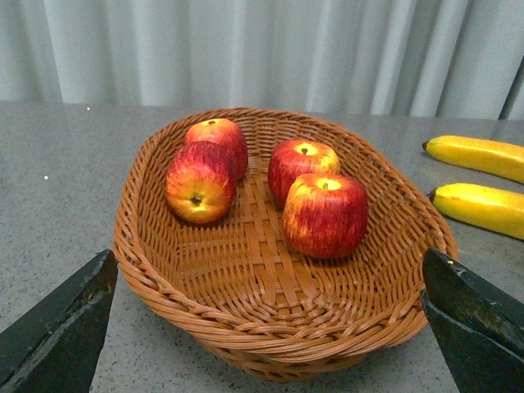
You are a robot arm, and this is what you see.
The real width of the apple at pixel column 327, row 205 is roughly 2.5in.
